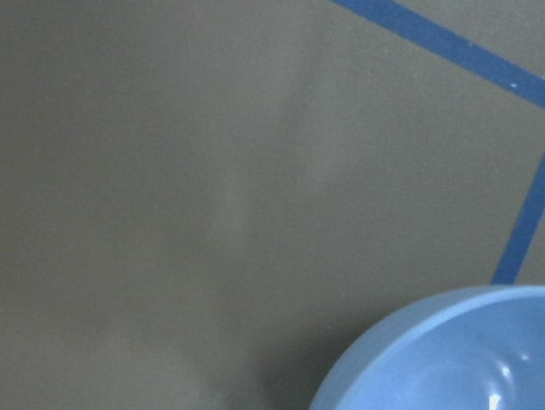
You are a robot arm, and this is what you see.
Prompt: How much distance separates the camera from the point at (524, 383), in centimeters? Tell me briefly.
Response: 19.7 centimetres.

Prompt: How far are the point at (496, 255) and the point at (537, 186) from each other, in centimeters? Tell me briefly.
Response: I'd say 3.2 centimetres.

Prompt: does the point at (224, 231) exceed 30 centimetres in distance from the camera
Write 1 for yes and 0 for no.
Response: 0

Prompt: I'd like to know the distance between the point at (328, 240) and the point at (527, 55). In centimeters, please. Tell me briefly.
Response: I'd say 10.5 centimetres.

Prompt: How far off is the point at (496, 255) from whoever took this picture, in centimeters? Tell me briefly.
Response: Roughly 20.5 centimetres.

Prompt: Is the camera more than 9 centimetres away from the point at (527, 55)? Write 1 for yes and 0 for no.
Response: 1

